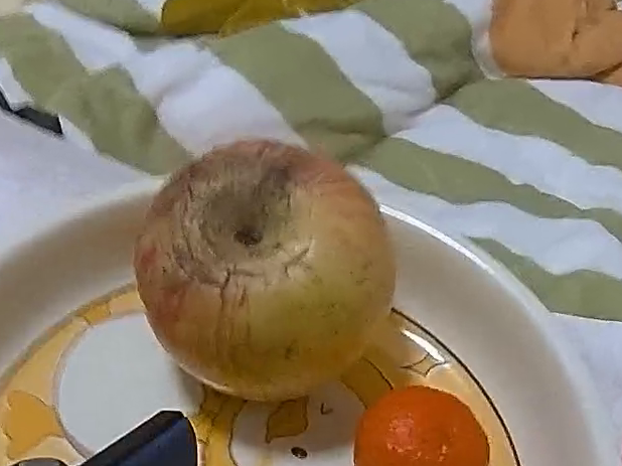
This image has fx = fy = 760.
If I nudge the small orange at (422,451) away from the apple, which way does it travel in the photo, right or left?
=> right
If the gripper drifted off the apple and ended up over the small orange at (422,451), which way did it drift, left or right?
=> right
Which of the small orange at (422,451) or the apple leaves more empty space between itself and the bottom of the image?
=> the apple
